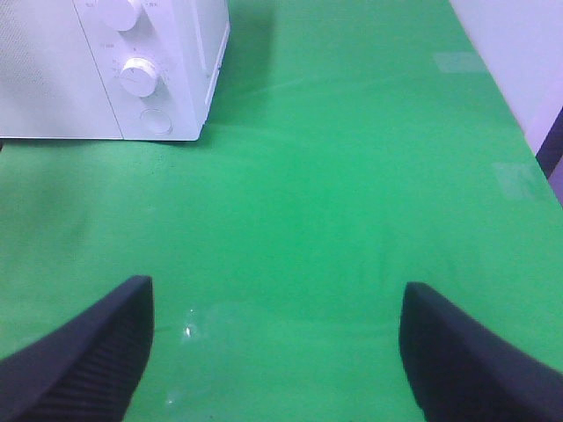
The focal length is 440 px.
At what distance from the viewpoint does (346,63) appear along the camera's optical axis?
0.67 metres

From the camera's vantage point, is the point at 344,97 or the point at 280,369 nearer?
the point at 280,369

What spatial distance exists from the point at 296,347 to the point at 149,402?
12.4 centimetres

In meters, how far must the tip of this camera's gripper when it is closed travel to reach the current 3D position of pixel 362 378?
0.27

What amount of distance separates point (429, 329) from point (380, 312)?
0.31 metres

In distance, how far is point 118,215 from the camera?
471mm

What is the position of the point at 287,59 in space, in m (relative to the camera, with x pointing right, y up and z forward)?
(0.008, 0.208, 0.676)

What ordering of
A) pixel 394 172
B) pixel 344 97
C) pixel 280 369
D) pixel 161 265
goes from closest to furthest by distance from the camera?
pixel 280 369, pixel 161 265, pixel 394 172, pixel 344 97

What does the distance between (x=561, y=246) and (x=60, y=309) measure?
0.48m

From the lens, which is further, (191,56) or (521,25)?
(521,25)

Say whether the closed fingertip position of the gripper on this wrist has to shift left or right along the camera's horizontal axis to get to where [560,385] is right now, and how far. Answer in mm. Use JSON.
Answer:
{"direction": "right", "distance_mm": 46}

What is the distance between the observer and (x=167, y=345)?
1.241 ft

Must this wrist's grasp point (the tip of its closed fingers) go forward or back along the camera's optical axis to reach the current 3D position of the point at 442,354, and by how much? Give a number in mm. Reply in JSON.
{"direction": "back", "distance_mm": 24}

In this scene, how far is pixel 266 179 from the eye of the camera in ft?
1.66

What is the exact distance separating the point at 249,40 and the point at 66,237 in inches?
16.76

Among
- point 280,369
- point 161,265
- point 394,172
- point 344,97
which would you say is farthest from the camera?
point 344,97

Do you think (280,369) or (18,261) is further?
(18,261)

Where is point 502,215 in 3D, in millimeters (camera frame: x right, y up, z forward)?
(233, -22, 467)

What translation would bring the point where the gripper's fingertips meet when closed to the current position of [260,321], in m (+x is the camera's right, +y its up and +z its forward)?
(-0.019, -0.081, 0.271)

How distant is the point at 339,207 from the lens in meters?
0.48

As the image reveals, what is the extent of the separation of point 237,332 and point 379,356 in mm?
122

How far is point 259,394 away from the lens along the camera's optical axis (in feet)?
1.15

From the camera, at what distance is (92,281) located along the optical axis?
0.42m

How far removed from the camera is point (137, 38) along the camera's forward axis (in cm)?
43.3

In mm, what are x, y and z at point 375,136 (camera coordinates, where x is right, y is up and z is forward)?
(118, 73, 556)

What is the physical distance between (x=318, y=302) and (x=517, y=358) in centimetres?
32.8

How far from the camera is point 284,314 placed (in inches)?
15.56
